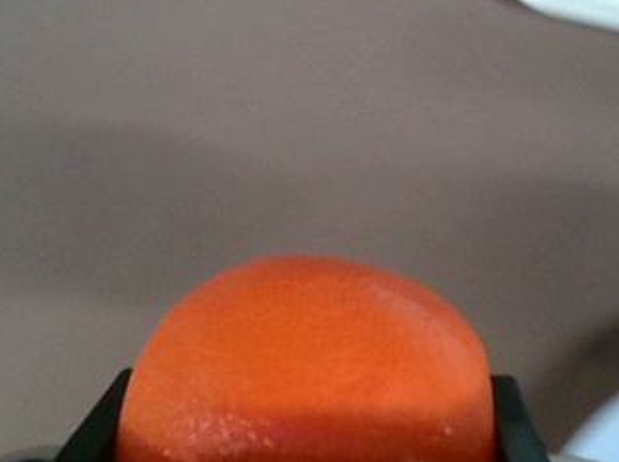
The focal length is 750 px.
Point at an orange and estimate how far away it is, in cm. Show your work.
Location: (305, 453)
Edges: (118, 429), (492, 429)
Size in pixels = 492 − 118 = 374 px
True size ≈ 6.5 cm
Depth = focal length × true size / size in pixels = 750 × 6.5 / 374 = 13.0 cm
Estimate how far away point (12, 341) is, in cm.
31.6
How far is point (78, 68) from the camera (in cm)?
27.8
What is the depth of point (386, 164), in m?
0.287
